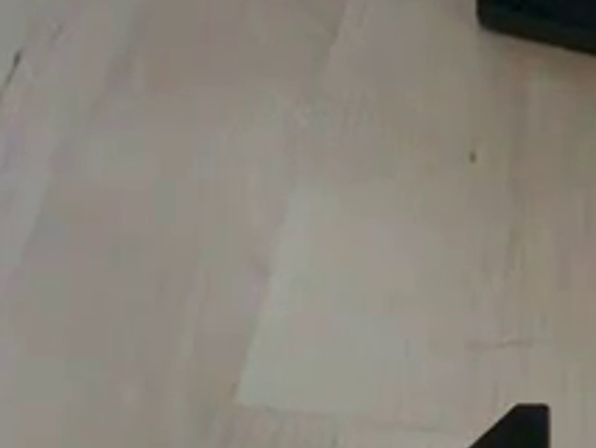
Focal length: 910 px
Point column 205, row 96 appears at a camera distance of 21 centimeters.
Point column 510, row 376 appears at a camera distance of 16 centimeters.
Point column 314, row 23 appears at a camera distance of 23 centimeters.
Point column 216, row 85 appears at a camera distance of 21 centimeters.
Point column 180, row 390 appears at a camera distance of 16 centimeters.
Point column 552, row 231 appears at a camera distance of 18 centimeters.
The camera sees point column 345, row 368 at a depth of 16 centimeters.
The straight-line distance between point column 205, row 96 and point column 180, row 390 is 7 centimeters.
